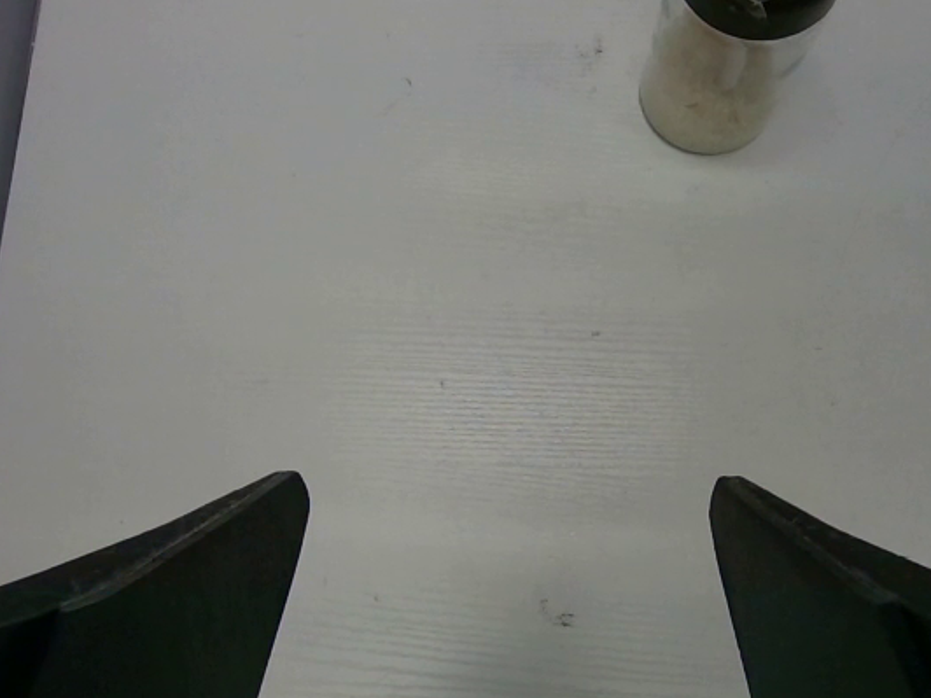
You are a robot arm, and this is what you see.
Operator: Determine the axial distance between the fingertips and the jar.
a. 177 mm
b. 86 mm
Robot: a
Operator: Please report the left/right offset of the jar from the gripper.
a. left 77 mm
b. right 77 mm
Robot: b
